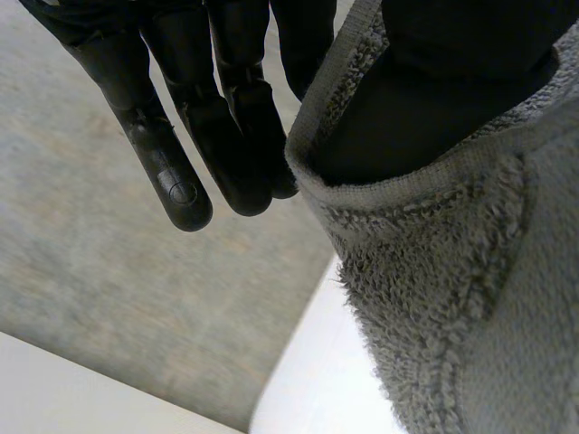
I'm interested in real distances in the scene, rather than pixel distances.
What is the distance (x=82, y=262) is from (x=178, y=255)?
0.439ft

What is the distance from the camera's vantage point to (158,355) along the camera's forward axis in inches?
21.03

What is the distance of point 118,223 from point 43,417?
0.25 metres

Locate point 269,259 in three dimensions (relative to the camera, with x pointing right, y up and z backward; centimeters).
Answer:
(-3.3, -6.3, -56.3)

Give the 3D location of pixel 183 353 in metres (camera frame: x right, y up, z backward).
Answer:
(-0.164, -0.204, -0.541)

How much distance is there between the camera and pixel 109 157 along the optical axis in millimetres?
511

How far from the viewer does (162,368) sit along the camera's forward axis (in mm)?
536

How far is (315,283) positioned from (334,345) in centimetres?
14.0

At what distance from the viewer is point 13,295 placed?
49.2cm

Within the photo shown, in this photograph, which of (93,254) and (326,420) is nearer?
(326,420)

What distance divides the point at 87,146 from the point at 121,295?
22.2 cm

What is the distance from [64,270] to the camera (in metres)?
0.50

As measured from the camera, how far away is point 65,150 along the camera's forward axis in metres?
0.50

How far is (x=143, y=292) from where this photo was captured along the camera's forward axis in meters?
0.53

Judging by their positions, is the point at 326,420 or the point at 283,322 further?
the point at 283,322

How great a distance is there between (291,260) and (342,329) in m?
0.15

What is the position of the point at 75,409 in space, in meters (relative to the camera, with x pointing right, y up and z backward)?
(-0.269, -0.238, -0.441)

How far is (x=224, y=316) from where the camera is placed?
1.811 feet

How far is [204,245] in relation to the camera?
0.54m

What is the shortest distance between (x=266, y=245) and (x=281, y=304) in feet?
0.32

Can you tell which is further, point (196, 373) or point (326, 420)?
point (196, 373)
